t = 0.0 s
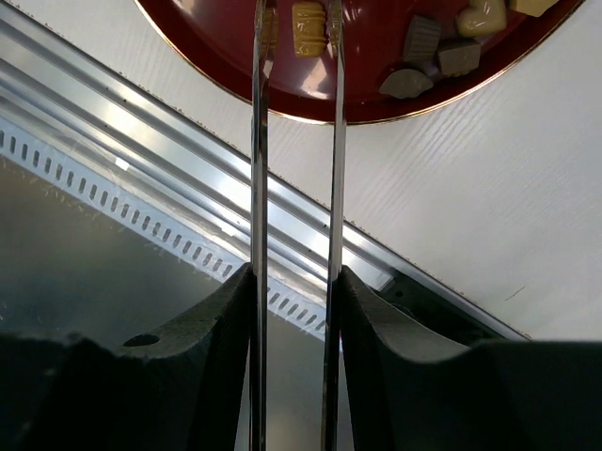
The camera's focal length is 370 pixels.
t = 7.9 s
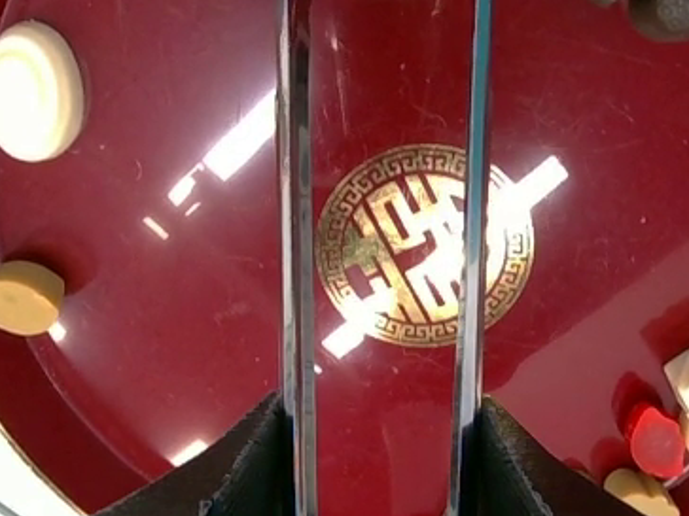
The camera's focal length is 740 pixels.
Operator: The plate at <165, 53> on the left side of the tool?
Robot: Yes.
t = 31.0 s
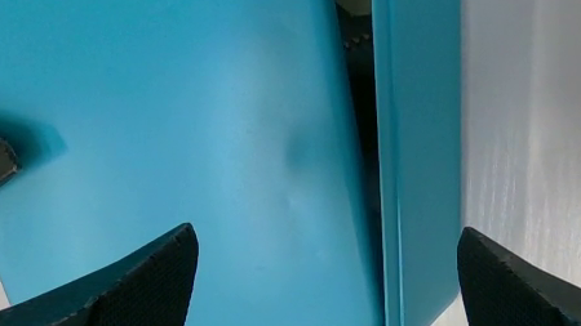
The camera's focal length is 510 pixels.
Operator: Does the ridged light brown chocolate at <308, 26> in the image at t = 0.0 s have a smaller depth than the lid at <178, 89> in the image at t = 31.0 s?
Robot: No.
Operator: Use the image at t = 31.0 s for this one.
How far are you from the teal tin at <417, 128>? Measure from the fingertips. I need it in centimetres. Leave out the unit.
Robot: 5.8
